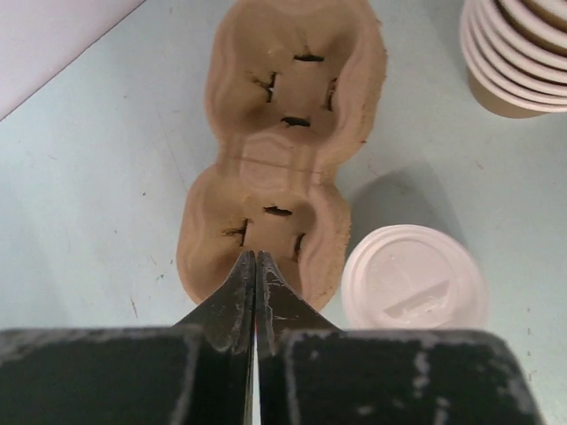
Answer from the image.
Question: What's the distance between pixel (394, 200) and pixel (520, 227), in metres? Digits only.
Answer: 0.08

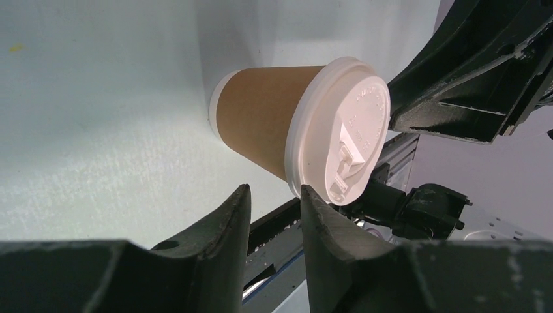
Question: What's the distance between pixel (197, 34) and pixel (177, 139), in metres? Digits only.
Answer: 0.07

